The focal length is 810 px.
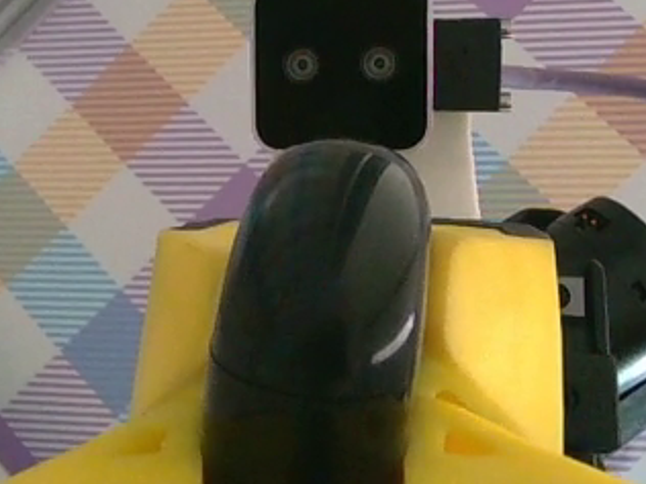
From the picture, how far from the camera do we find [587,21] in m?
0.738

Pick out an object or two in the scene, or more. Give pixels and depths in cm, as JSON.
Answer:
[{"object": "glossy black charging case", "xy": [315, 350], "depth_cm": 7.3}]

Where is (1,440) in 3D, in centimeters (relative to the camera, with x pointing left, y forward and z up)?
(32.1, 81.5, -19.6)

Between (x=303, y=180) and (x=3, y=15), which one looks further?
(x=3, y=15)

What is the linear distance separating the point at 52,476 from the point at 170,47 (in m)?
0.769

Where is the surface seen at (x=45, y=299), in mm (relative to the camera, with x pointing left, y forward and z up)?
(280, 814, -56)

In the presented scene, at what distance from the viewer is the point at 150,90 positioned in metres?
0.802

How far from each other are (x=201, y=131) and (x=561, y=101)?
348 millimetres

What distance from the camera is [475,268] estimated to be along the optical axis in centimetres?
10.5

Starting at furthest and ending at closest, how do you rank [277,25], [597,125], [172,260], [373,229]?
[597,125]
[277,25]
[172,260]
[373,229]

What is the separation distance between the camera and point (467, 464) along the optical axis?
0.250 ft

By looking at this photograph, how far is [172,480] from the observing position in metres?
0.074

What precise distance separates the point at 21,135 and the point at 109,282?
182 millimetres

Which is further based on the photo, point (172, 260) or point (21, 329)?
point (21, 329)

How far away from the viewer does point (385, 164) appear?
83 mm

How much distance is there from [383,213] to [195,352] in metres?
0.045

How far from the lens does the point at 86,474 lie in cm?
7.4

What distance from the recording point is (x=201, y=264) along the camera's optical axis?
0.114m
